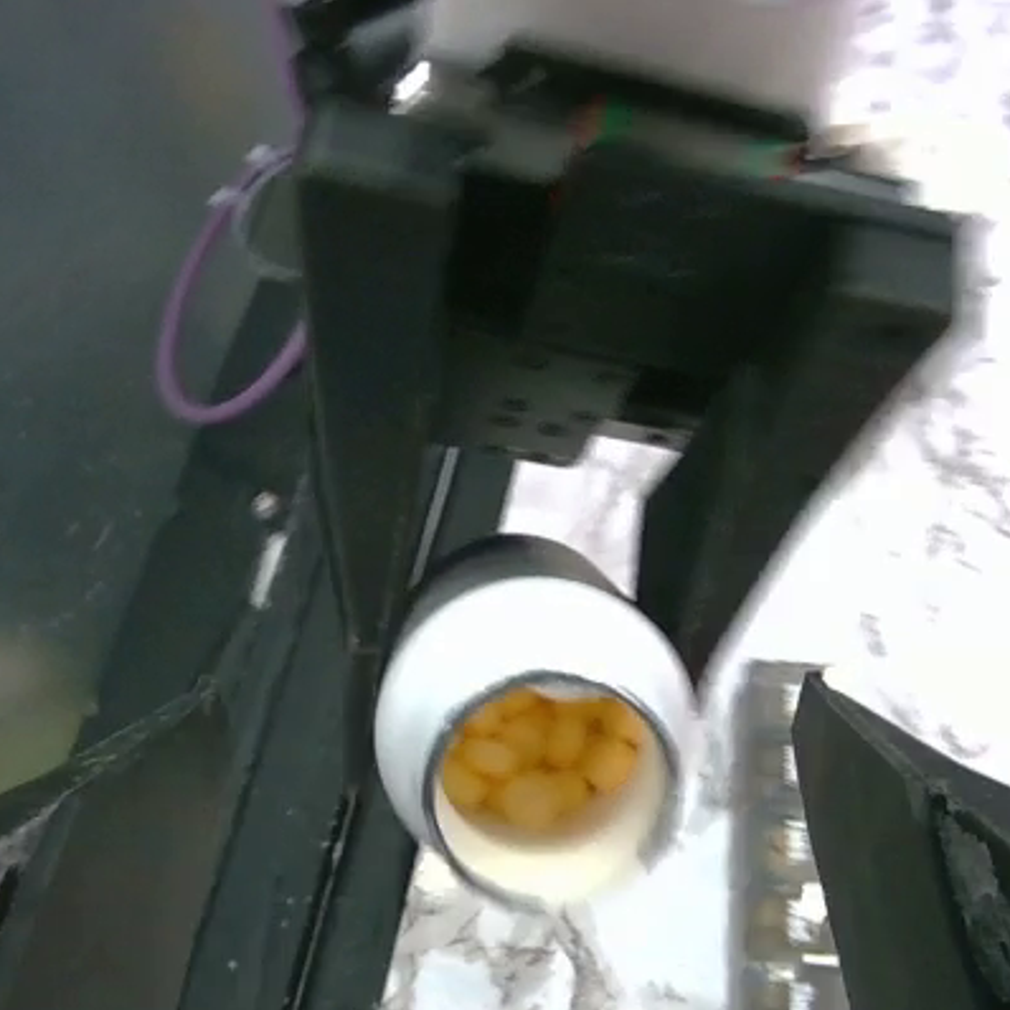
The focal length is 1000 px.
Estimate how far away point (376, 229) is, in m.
0.13
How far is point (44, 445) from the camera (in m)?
0.50
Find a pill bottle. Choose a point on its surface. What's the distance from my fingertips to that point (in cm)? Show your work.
Where the fingertips would meet: pixel (511, 718), depth ≈ 14.9 cm
Pill bottle: pixel (536, 706), depth ≈ 13.4 cm
Ahead = object depth - fingertip depth = 13.4 - 14.9 = -1.5 cm
Right of the fingertips ≈ 0.4 cm
Down from the fingertips ≈ -0.3 cm
Distance = √(ahead² + right² + down²) = √((-1.5)² + 0.4² + (-0.3)²) = 1.6 cm
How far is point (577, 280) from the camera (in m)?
0.16
